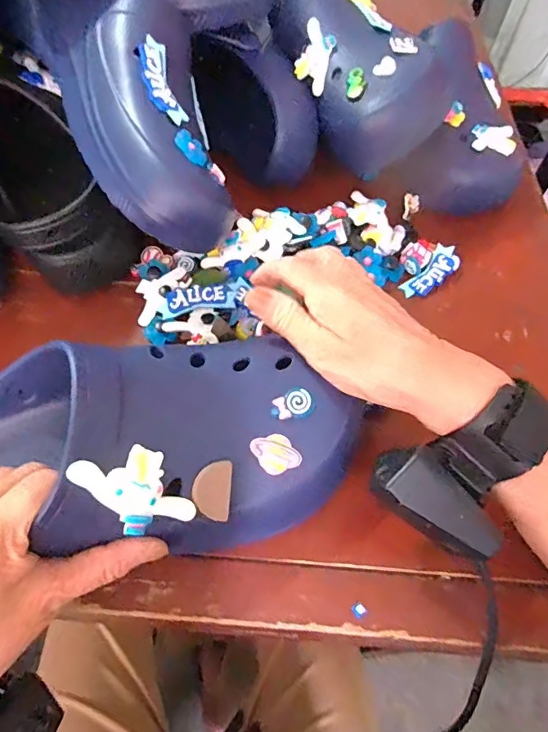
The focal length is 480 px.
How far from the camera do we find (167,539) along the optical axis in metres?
0.247

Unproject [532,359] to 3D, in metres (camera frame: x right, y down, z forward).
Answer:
(0.202, -0.005, 0.374)

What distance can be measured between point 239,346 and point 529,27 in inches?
91.29

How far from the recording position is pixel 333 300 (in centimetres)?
26.7

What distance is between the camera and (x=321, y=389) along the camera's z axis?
0.915 feet

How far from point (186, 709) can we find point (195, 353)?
866 mm

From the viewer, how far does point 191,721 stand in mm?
857

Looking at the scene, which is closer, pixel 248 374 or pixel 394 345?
pixel 394 345

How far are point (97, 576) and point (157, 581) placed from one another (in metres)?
0.054

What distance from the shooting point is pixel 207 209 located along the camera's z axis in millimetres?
340

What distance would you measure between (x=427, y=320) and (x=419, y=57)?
0.210 meters

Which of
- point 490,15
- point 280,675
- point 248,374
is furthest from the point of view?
point 490,15

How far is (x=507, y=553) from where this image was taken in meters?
0.304

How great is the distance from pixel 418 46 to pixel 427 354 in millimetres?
298

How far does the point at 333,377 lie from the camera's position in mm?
263

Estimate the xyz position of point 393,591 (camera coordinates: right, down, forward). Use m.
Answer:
(0.070, 0.132, 0.280)

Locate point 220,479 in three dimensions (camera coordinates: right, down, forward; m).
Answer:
(-0.028, 0.059, 0.249)

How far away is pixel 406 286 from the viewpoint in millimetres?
408

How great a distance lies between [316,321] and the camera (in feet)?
0.877

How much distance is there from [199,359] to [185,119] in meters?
0.178

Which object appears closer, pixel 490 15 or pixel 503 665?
pixel 503 665

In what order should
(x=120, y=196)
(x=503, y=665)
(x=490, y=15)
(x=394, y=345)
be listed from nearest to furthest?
1. (x=394, y=345)
2. (x=120, y=196)
3. (x=503, y=665)
4. (x=490, y=15)

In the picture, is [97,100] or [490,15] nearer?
[97,100]
